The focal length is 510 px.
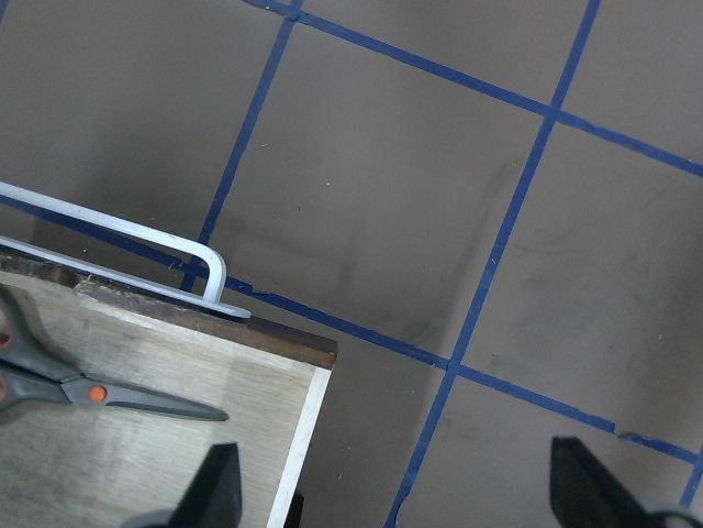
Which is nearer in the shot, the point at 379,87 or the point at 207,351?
the point at 207,351

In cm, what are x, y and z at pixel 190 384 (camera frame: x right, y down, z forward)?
(-10.6, 7.8, 33.2)

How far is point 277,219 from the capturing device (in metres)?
0.454

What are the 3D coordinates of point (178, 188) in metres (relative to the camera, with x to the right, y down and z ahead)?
(-0.155, -0.067, 0.453)

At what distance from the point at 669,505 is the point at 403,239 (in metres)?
0.340

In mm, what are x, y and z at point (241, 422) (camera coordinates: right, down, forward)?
(-73, 103, 332)

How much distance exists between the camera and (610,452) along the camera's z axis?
457mm

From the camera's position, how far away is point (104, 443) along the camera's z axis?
1.079 ft

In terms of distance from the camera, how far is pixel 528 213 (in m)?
0.453

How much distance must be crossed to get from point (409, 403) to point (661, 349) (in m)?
0.231

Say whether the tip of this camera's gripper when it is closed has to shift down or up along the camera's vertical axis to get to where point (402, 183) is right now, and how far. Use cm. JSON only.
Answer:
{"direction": "up", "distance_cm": 12.9}

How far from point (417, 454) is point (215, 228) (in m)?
0.271

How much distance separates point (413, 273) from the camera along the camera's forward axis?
45.4cm

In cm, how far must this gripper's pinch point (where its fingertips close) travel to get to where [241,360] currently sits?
19.3

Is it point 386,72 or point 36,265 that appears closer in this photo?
point 36,265

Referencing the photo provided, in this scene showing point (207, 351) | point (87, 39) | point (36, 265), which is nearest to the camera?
point (36, 265)

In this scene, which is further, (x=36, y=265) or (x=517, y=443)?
(x=517, y=443)

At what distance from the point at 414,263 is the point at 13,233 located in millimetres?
358

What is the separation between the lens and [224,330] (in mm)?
268

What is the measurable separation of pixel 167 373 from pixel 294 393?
8.4 centimetres

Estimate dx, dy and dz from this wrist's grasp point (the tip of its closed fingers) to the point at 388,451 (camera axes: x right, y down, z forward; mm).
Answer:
(19, 110, 297)

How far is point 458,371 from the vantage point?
17.94 inches

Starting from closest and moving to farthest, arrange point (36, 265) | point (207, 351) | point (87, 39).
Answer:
point (36, 265), point (207, 351), point (87, 39)

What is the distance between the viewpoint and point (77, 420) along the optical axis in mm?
329

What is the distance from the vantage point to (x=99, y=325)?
333mm

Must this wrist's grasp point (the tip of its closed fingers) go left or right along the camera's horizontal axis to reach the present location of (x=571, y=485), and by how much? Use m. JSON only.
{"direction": "right", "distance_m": 0.044}

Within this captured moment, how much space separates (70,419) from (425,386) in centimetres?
27.8
